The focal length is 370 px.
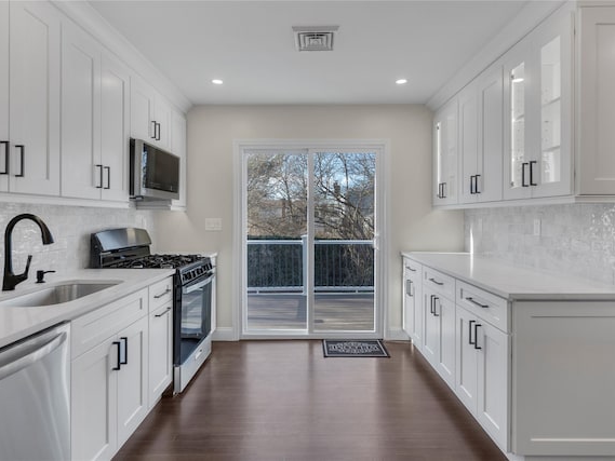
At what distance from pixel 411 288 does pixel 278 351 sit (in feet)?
4.85

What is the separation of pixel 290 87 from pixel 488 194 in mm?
2011

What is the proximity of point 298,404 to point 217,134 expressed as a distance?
2.85m

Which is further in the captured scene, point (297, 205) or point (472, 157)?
point (297, 205)

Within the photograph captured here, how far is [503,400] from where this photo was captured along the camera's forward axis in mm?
1967

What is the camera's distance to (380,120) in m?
4.11

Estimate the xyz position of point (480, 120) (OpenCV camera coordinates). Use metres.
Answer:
(1.36, -0.86, 2.93)

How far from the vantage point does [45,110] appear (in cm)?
193

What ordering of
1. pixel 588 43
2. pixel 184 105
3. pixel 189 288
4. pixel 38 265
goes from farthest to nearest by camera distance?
pixel 184 105 → pixel 189 288 → pixel 38 265 → pixel 588 43

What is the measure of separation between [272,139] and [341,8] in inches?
77.2

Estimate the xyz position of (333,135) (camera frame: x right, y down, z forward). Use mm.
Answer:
(284, -1042, 4104)

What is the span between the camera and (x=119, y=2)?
2.19 meters

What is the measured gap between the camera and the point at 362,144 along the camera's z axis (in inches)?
162

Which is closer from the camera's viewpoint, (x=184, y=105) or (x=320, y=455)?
(x=320, y=455)

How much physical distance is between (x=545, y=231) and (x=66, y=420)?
299 centimetres

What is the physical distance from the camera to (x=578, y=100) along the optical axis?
1914mm

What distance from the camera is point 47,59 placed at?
193 cm

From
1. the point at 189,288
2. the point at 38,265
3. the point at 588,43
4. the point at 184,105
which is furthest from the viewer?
the point at 184,105

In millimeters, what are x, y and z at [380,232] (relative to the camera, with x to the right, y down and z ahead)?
(814, 24, 4145)

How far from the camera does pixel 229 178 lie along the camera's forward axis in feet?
13.5

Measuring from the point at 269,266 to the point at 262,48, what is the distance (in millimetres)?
2284

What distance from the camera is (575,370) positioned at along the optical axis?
188 centimetres

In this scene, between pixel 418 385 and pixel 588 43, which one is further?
pixel 418 385
